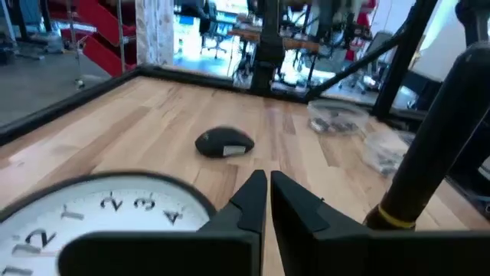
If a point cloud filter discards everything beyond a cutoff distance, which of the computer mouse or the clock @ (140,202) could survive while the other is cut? the clock
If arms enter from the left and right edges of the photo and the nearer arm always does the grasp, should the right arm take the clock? no
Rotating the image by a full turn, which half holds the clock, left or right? left
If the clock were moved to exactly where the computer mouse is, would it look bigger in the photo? no
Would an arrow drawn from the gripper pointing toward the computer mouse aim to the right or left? left
